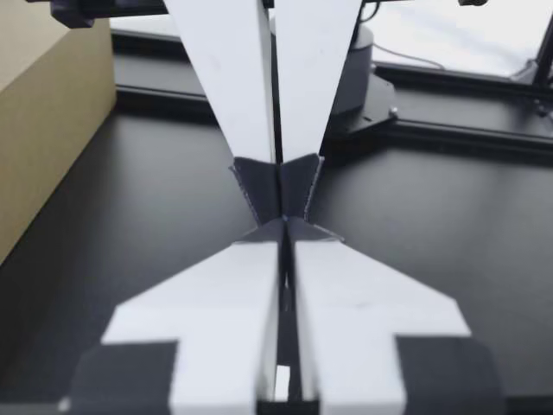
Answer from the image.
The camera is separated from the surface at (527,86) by 750 millimetres.
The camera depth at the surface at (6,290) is 401 millimetres.
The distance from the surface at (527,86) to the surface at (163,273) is 570 millimetres.
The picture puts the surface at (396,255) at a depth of 471 millimetres.
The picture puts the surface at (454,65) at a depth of 819 millimetres.
